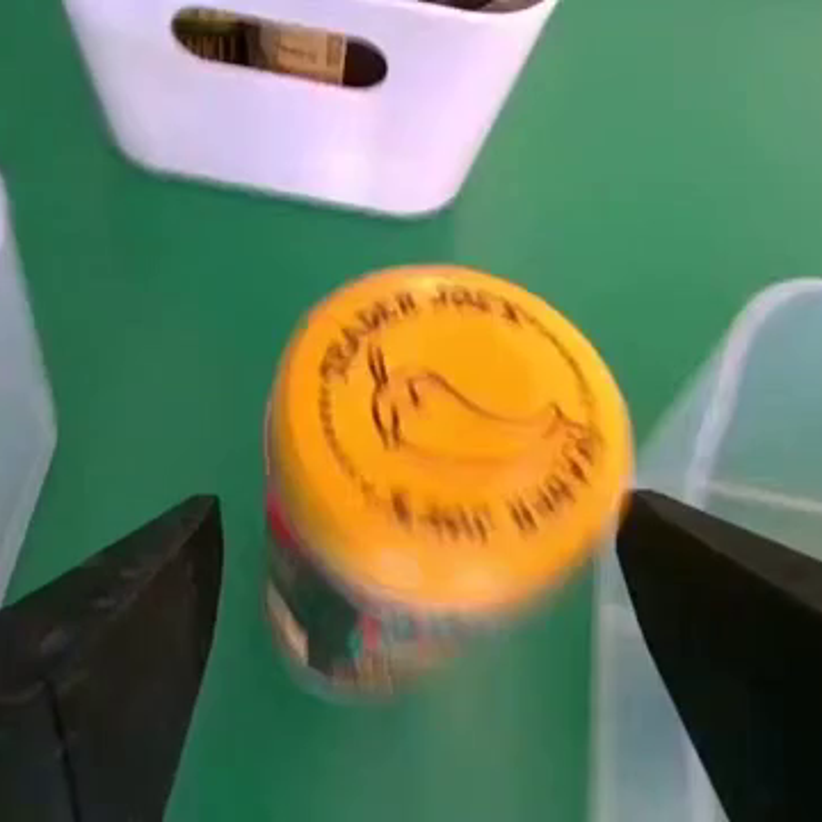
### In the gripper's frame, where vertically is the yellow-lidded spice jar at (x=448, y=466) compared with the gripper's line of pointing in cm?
1.6 centimeters up.

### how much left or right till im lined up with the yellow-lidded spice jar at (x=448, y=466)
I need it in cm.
0.3 centimeters to the right.

